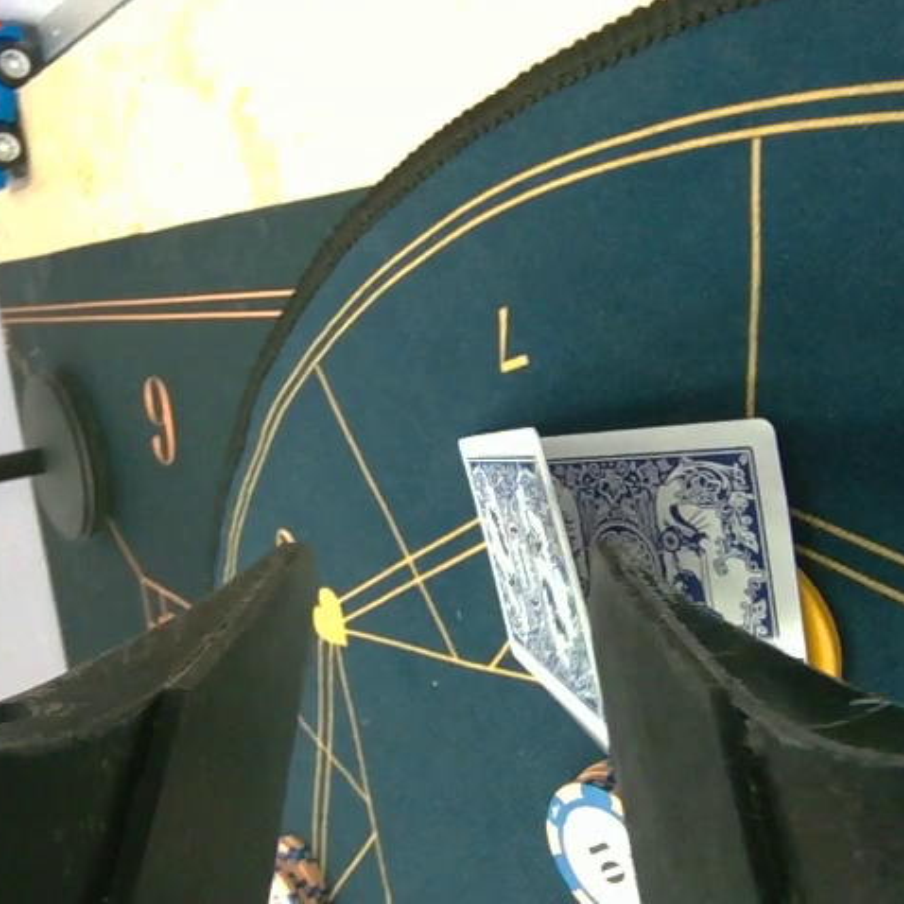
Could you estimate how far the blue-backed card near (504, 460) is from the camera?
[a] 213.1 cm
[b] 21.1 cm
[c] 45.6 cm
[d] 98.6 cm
b
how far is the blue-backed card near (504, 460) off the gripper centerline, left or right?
right 1.4 cm
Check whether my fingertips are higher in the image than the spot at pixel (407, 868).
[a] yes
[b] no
a
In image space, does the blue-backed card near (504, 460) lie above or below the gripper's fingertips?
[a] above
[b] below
a
